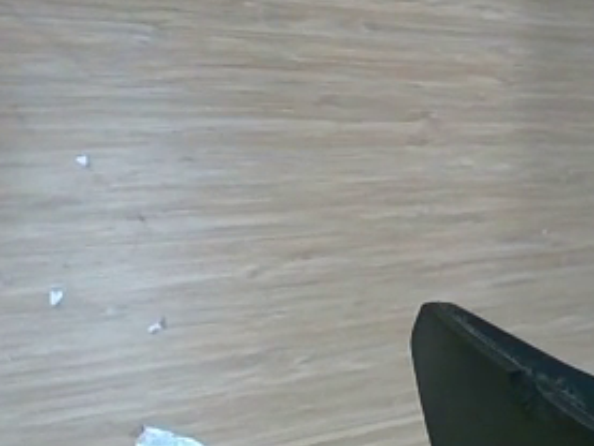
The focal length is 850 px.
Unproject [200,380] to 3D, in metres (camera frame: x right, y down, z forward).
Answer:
(-0.042, 0.068, 0.361)

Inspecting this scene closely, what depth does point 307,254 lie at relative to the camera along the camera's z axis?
38.1cm

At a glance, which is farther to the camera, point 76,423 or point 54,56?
point 76,423

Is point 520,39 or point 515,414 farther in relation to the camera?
point 520,39

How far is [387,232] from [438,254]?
0.037m

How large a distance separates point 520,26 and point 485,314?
0.484ft

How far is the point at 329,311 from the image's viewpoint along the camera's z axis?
1.295 feet

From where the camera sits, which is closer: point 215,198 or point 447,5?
point 215,198

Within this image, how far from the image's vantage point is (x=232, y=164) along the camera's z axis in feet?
1.149

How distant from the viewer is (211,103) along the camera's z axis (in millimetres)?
340

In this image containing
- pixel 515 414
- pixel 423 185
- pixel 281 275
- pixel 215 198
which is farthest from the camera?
pixel 423 185

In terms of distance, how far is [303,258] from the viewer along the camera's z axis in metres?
0.381

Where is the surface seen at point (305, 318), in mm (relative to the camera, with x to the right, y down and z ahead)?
(3, 43, 388)

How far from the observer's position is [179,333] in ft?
1.150

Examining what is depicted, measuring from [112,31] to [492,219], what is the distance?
0.227 metres

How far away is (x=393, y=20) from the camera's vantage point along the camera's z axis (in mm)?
386

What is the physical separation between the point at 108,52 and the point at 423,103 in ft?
0.526

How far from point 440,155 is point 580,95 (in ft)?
0.334

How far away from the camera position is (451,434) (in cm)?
13.3

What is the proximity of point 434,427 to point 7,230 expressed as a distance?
0.206 metres

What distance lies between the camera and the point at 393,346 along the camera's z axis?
0.422 metres

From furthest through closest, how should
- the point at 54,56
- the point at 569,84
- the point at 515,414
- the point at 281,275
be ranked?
the point at 569,84
the point at 281,275
the point at 54,56
the point at 515,414

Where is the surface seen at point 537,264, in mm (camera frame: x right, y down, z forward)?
(128, 22, 472)
